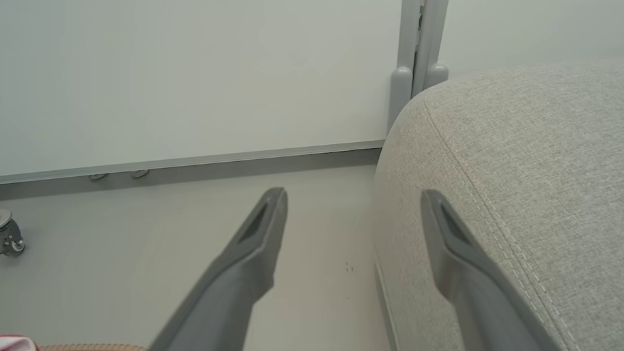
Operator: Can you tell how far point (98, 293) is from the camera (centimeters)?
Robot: Approximately 57.2 centimeters
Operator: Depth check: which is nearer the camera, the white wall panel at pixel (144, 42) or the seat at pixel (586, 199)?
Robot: The seat
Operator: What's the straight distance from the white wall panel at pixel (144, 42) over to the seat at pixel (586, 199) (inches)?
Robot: Approximately 23.8 inches
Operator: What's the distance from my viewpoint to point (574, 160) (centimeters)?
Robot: Approximately 20.8 centimeters
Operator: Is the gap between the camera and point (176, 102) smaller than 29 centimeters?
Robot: Nope
